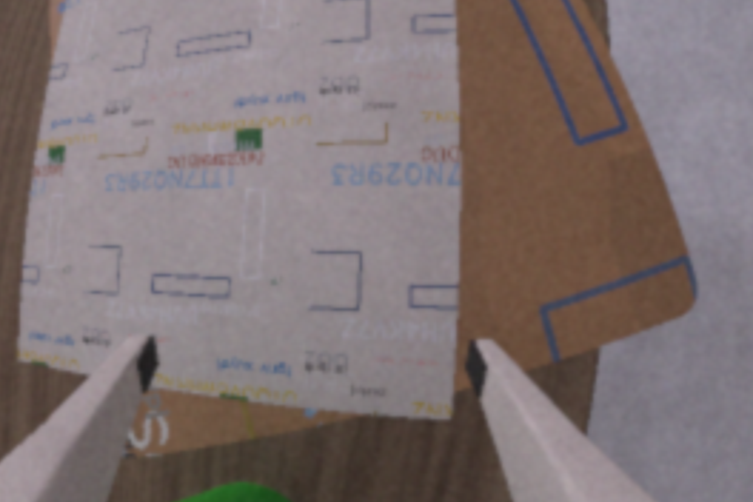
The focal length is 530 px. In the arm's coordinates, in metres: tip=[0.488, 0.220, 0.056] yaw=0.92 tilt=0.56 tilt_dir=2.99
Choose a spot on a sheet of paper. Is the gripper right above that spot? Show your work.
Sheet of paper: at (260, 126)
Spot straight below the gripper: (346, 344)
Error right in the picture ≈ -0.037 m
Error up in the picture ≈ 0.086 m
Picture right, in the arm's axes = (cos(yaw), sin(yaw)) = (cos(0.92), sin(0.92)) = (0.606, 0.796)
Picture up, in the arm's axes = (-sin(yaw), cos(yaw)) = (-0.796, 0.606)
Move = error right × picture right + error up × picture up = -0.037 × (0.606, 0.796) + 0.086 × (-0.796, 0.606) = (-0.091, 0.023) m
Target = tip + move = (0.488, 0.220) + (-0.091, 0.023) = (0.397, 0.243) m
Distance to move = √((-0.091)² + 0.023²) = 0.094 m
Lined up (within 0.02 m)? 0.094 ≥ 0.02, so no
